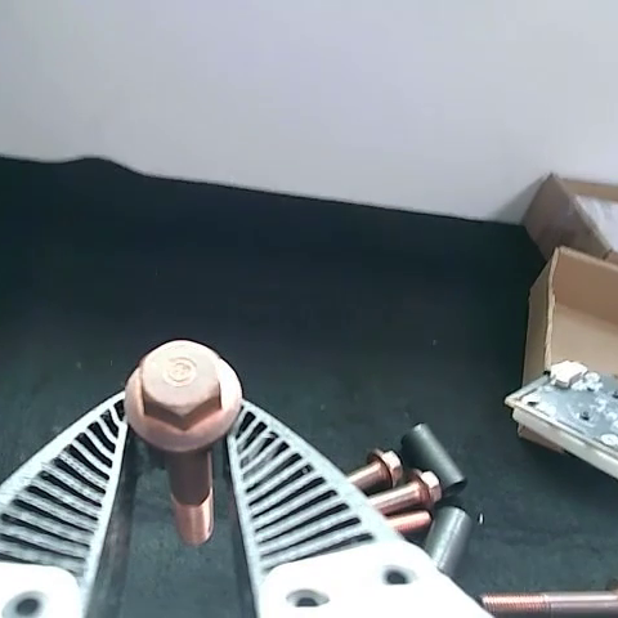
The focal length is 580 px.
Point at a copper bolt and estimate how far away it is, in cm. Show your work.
Position in the image: (383, 470)
Edge pixels: (367, 462), (393, 485)
Span in the image = √((393 - 367)² + (485 - 462)²) = 35 px
Actual span ≈ 1.8 cm
Depth = focal length · actual span / span in the image = 580 · 1.8 / 35 = 29.8 cm
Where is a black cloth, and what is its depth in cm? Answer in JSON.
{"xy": [1, 289], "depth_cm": 35.5}
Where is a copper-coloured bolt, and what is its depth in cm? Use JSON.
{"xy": [422, 489], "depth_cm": 31.2}
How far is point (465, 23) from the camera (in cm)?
42.8
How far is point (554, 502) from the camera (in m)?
0.323
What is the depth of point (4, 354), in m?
0.316
